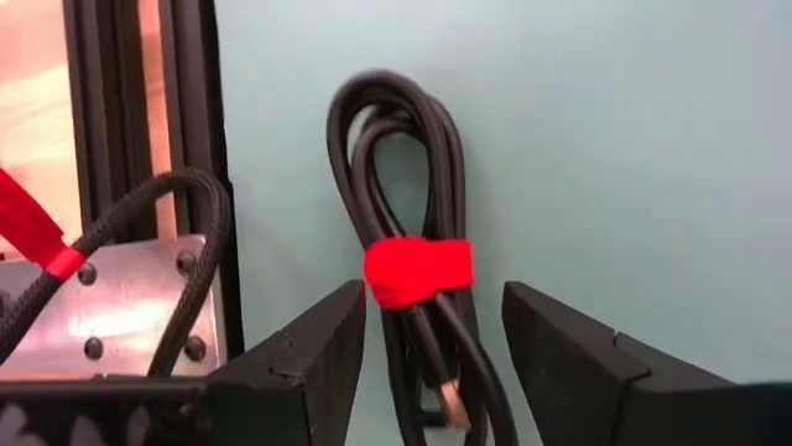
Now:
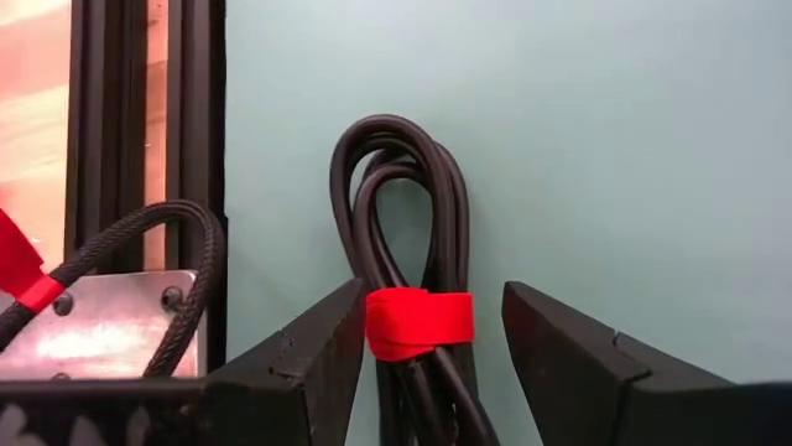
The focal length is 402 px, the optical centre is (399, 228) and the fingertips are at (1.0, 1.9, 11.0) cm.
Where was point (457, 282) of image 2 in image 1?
[454, 229]
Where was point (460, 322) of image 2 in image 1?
[459, 267]
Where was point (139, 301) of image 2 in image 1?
[155, 267]
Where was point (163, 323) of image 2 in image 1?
[179, 287]
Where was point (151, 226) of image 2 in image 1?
[160, 195]
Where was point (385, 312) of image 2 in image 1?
[386, 262]
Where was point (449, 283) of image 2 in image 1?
[447, 230]
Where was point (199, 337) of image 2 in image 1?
[214, 297]
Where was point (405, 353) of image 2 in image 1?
[407, 299]
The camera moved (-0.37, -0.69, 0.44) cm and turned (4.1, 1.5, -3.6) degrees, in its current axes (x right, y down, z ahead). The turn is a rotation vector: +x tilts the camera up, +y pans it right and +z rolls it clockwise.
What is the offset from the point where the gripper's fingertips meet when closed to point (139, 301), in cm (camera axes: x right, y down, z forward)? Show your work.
In image 1: (155, 267)
Lens distortion: small
Corrected for the turn = (155, 267) rotated by (-4.1, -1.5, 3.6) degrees = (135, 281)
Disparity in y = 281 - 301 = -20 px
Pixels from centre = 281 - 228 = 53 px
Depth = (focal length * move down - pixels from centre * move ahead) / disparity = (402 * (-0.69) - 53 * 0.44) / (-20) = (-277.38 - 23.32) / (-20) = -300.7 / (-20) = 15.0 cm
Right of the camera = (x - centre x) * depth / focal length = (139 - 399) * 15.0 / 402 = -9.7 cm
Down from the camera = (y - centre y) * depth / focal length = (301 - 228) * 15.0 / 402 = 2.7 cm
Offset = (right, down, depth) - fingertips = (-9.7, 2.7, 15.0) - (1.0, 1.9, 11.0) = (-10.7, 0.8, 4.0) cm
Is that point where the fingertips would close? no
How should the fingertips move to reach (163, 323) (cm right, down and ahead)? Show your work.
In image 1: (179, 287)
Lens distortion: small
Corrected for the turn = (179, 287) rotated by (-4.1, -1.5, 3.6) degrees = (158, 303)
Disparity in y = 303 - 323 = -20 px
Pixels from centre = 303 - 228 = 75 px
Depth = (focal length * move down - pixels from centre * move ahead) / disparity = (402 * (-0.69) - 75 * 0.44) / (-20) = (-277.38 - 33) / (-20) = -310.38 / (-20) = 15.5 cm
Right of the camera = (x - centre x) * depth / focal length = (163 - 399) * 15.5 / 402 = -9.1 cm
Down from the camera = (y - centre y) * depth / focal length = (323 - 228) * 15.5 / 402 = 3.7 cm
Offset = (right, down, depth) - fingertips = (-9.1, 3.7, 15.5) - (1.0, 1.9, 11.0) = (-10.1, 1.8, 4.5) cm
Is that point where the fingertips would close? no
